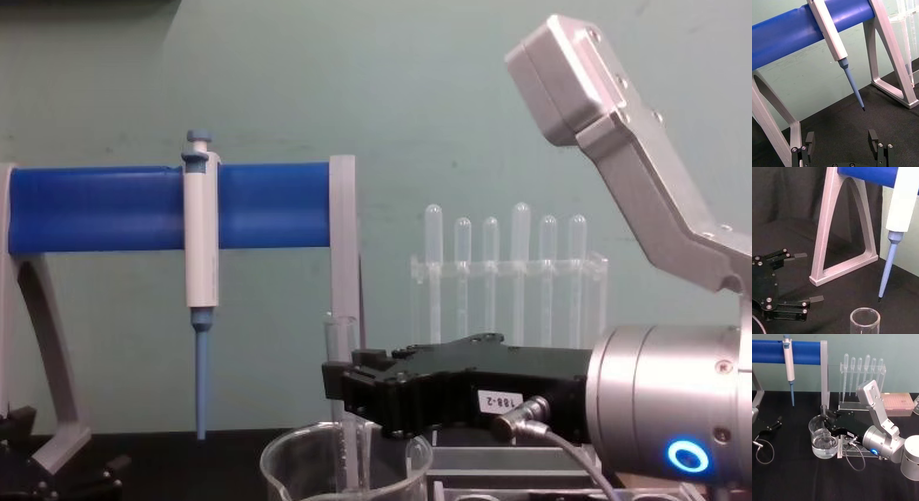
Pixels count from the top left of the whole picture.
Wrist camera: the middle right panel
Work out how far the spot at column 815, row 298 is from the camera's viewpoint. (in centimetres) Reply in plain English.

The distance between the lens and the spot at column 815, row 298 is 33.7 cm.

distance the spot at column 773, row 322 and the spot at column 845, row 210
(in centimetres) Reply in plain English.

The 3D distance between the spot at column 773, row 322 and the spot at column 845, row 210 comes to 55.7 cm.

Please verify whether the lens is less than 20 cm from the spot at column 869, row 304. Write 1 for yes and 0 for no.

0

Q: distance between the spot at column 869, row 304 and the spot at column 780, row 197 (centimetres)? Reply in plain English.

The distance separating the spot at column 869, row 304 and the spot at column 780, row 197 is roughly 45.8 cm.

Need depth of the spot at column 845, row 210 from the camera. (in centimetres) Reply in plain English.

From the lens, the spot at column 845, row 210 is about 91.0 cm away.

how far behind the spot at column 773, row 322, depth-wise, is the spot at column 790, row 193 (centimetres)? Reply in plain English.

From the camera, the spot at column 790, row 193 is more distant than the spot at column 773, row 322 by 36.0 cm.

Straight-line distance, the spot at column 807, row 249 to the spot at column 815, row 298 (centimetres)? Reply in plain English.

Measured in 3D, the distance from the spot at column 807, row 249 to the spot at column 815, row 298 is 32.9 cm.

